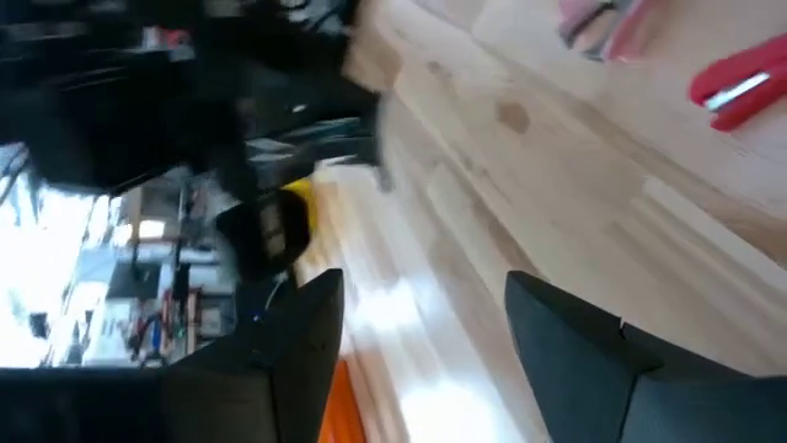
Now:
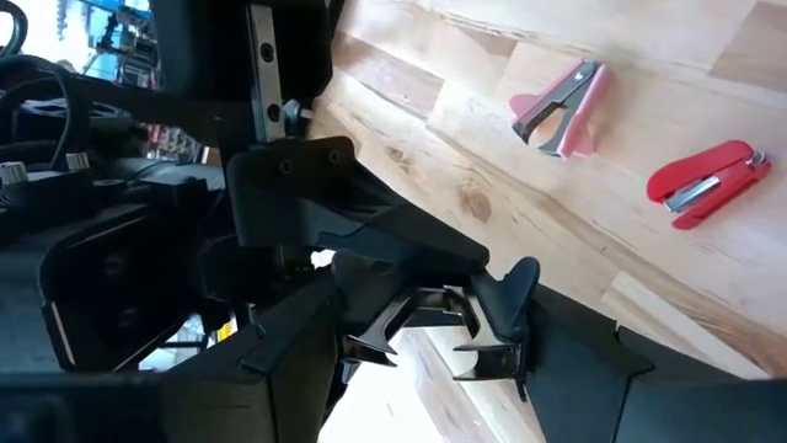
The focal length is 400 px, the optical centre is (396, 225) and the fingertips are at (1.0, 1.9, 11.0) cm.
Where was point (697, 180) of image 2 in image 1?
[745, 77]
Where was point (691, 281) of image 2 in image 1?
[722, 183]
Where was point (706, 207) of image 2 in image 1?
[751, 106]
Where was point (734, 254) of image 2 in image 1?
[773, 154]
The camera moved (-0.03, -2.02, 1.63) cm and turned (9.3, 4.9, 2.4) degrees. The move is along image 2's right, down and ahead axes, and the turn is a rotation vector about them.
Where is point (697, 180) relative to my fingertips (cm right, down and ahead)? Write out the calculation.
Same point in image 1: (745, 77)
Lens distortion: small
Without the rotation = (745, 77) rotated by (-9.3, -4.9, -2.4) degrees = (671, 142)
Shift in y = 142 - 180 = -38 px
Pixels from centre = 142 - 225 = -83 px
Depth = (focal length × move down - pixels from centre × move ahead) / shift = (400 × (-2.02) - (-83) × 1.63) / (-38) = (-808 - (-135.29)) / (-38) = -672.71 / (-38) = 17.7 cm
Right of the camera ≈ 13.5 cm
Down from the camera ≈ -2.0 cm
From the fingertips = (right, down, depth) - fingertips = (13.5, -2.0, 17.7) - (1.0, 1.9, 11.0) = (12.5, -3.9, 6.7) cm
If I closed now, would that point be between the fingertips? no
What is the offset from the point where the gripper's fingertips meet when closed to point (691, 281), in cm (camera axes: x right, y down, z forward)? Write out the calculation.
Same point in image 1: (722, 183)
Lens distortion: small
Without the rotation = (722, 183) rotated by (-9.3, -4.9, -2.4) degrees = (666, 237)
Shift in y = 237 - 281 = -44 px
Pixels from centre = 237 - 225 = 12 px
Depth = (focal length × move down - pixels from centre × move ahead) / shift = (400 × (-2.02) - 12 × 1.63) / (-44) = (-808 - 19.56) / (-44) = -827.56 / (-44) = 18.8 cm
Right of the camera ≈ 14.1 cm
Down from the camera ≈ 2.6 cm
From the fingertips = (right, down, depth) - fingertips = (14.1, 2.6, 18.8) - (1.0, 1.9, 11.0) = (13.1, 0.7, 7.8) cm
If I closed now, would that point be between the fingertips? no
